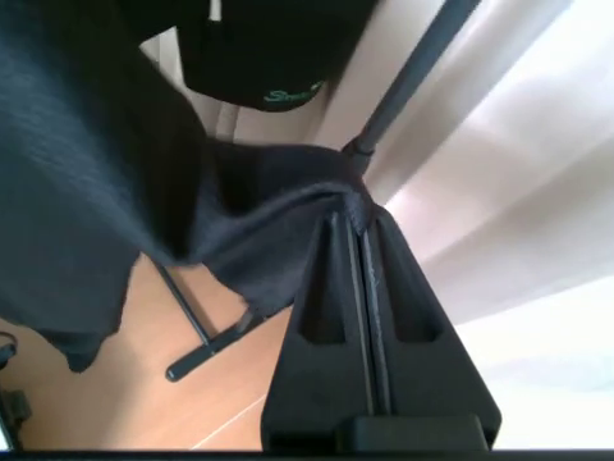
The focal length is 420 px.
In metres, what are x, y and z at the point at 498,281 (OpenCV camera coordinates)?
(0.271, 0.072, 0.568)

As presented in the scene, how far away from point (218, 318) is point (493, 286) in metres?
0.739

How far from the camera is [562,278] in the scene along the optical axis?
1.522 feet

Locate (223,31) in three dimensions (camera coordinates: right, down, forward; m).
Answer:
(-0.116, -0.278, 0.576)

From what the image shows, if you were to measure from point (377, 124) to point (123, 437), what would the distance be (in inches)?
36.07

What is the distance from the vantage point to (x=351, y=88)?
0.688 metres

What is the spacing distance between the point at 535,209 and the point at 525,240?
0.140 ft

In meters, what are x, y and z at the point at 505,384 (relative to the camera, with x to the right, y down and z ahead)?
(0.324, 0.251, 0.649)

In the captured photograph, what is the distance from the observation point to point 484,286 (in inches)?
23.44

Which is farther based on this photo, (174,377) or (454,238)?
(174,377)

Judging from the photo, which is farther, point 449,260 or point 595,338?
point 449,260

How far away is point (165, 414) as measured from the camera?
0.968 metres

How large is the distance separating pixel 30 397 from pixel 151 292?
13.06 inches

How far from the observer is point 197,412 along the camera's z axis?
0.989 metres

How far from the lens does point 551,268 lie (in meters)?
0.481

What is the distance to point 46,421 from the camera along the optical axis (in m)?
0.891

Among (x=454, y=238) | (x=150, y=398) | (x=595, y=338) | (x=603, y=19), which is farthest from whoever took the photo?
(x=150, y=398)

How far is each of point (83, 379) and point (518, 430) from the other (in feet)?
2.985

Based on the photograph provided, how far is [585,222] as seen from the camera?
449 mm

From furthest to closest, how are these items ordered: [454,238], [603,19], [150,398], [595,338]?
[150,398], [454,238], [595,338], [603,19]

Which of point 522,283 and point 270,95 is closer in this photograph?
point 522,283

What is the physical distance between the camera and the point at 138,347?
39.68 inches

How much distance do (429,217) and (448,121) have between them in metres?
0.191
